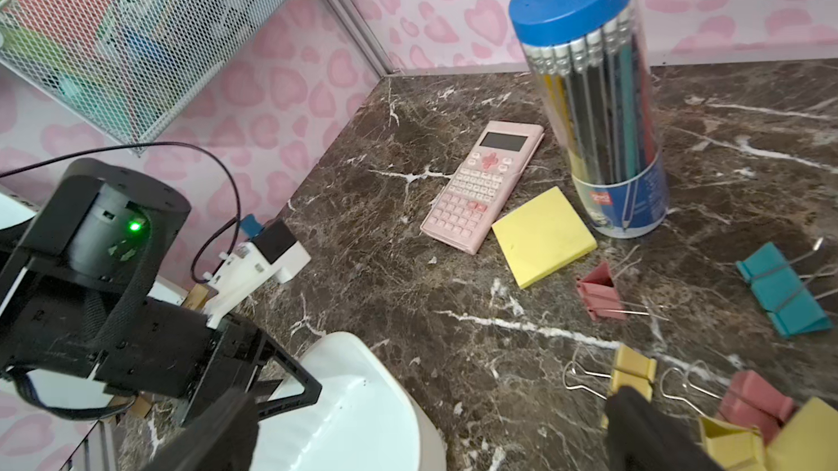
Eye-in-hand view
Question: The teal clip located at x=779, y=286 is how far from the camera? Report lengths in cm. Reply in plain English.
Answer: Roughly 24.1 centimeters.

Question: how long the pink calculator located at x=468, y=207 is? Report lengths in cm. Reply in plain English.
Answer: I'd say 16.2 centimeters.

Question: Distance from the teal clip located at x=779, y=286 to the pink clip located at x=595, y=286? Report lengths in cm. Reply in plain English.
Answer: Approximately 10.9 centimeters.

